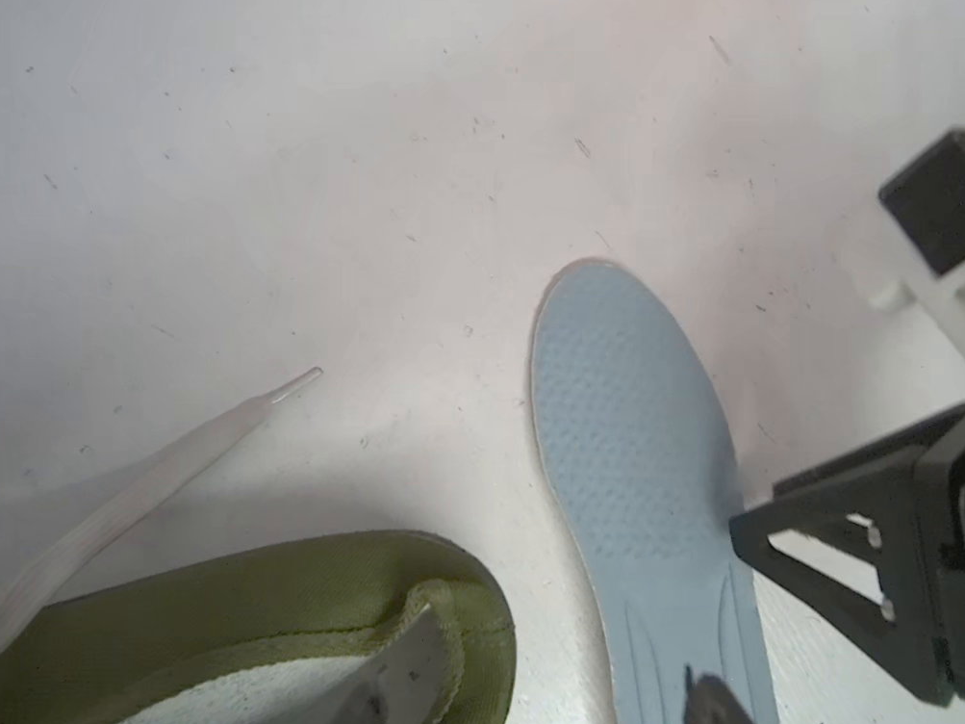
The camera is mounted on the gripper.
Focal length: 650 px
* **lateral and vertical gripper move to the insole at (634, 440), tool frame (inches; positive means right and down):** (2, 3)
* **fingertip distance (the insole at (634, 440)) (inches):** 7
